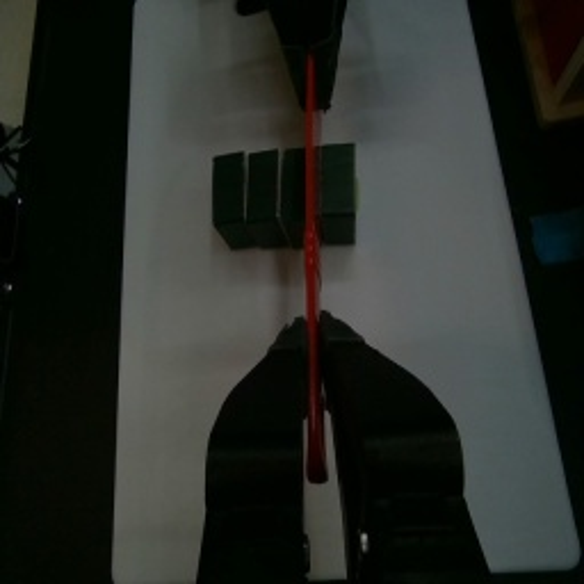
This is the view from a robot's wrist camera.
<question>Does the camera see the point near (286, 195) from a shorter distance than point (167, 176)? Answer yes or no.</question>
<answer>Yes.</answer>
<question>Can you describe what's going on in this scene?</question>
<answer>Two black grippers, one at the top and one at the bottom, appear to be holding a thin red object between them over a pale board. Beneath the red object is a row of dark green block-like pieces with gaps between some of them. The lighting is dim, and the area around the board is mostly dark.</answer>
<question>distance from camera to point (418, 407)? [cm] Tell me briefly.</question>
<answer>7.8cm.</answer>
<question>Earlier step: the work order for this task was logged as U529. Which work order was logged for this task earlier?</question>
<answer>Work order U529</answer>
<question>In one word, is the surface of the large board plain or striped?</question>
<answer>Plain</answer>
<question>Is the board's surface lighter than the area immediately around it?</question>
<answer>Yes, the board is much paler than its dark surroundings.</answer>
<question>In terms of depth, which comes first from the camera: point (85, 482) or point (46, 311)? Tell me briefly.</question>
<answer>Point (85, 482), I think.</answer>
